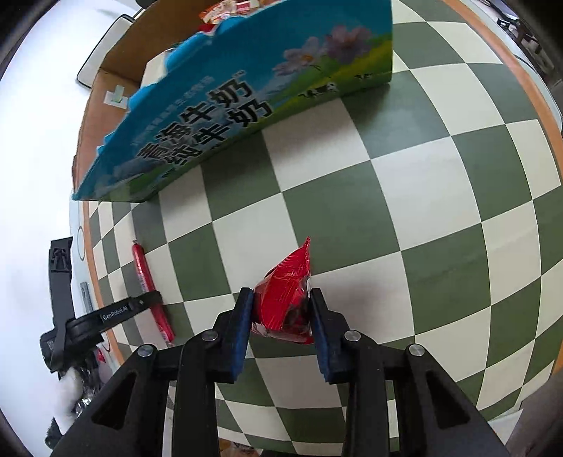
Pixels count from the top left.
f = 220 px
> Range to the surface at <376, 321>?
The surface at <376, 321> sits about 0.159 m away.
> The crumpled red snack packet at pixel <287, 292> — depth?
It's roughly 0.096 m from the lens.
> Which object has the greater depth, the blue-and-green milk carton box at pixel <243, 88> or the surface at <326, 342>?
The more distant is the blue-and-green milk carton box at pixel <243, 88>.
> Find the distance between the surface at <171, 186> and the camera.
Somewhere near 0.238 m.
